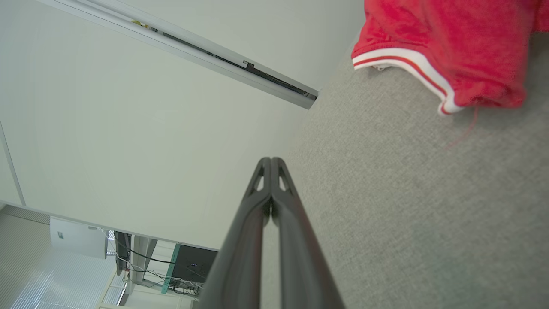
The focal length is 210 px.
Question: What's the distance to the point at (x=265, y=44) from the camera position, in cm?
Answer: 60.8 centimeters.

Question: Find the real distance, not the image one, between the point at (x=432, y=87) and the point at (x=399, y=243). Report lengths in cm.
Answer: 11.2 centimeters.

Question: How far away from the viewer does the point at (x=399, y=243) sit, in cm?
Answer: 14.8 centimeters.

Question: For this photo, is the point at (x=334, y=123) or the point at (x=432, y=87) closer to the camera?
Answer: The point at (x=432, y=87).

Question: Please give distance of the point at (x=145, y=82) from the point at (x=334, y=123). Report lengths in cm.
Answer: 63.2 centimeters.

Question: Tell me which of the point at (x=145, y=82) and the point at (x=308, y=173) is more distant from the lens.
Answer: The point at (x=145, y=82).

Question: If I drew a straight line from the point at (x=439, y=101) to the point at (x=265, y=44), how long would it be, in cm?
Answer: 55.1 centimeters.

